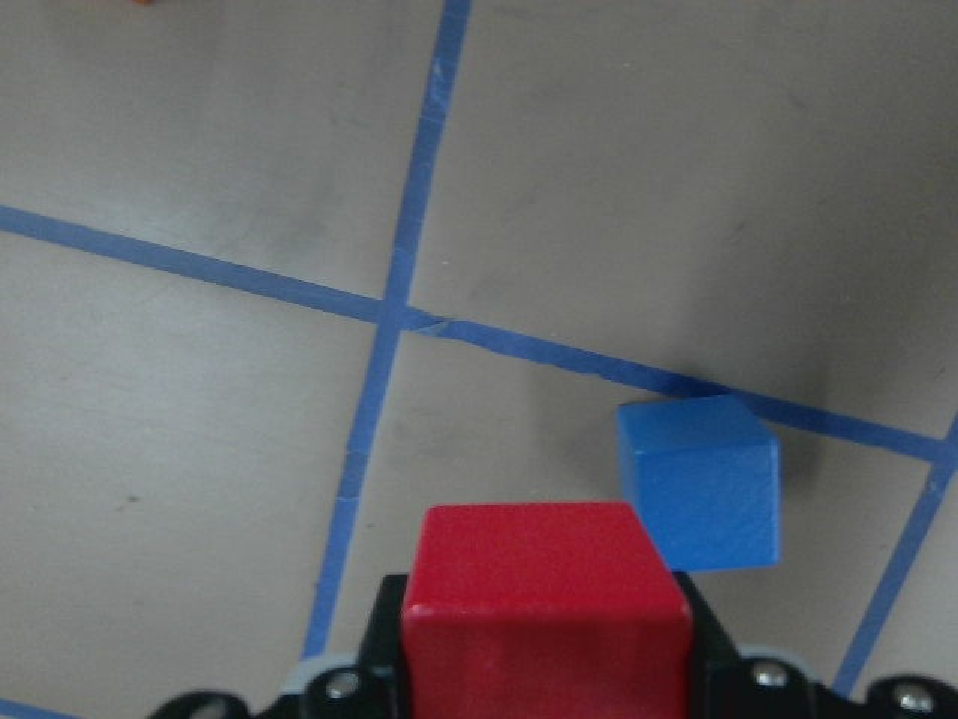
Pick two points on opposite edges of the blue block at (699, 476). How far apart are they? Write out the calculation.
Physical span ≈ 6.5 cm
Endpoints: (695, 399), (705, 569)
Span in pixels = √((705 − 695)² + (569 − 399)²) = 170 px
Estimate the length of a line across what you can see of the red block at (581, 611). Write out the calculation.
Physical span ≈ 5.1 cm
Endpoints: (403, 611), (689, 611)
Span in pixels = 689 − 403 = 286 px
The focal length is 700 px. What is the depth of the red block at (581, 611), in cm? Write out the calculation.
Distance from the camera = focal length × physical span / span in pixels = 700 × 5.1 / 286 = 12.5 cm
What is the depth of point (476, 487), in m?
0.296
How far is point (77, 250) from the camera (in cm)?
27.8
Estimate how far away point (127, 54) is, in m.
0.259
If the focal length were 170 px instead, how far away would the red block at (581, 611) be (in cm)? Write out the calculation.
Distance from the camera = focal length × physical span / span in pixels = 170 × 5.1 / 286 = 3.0 cm
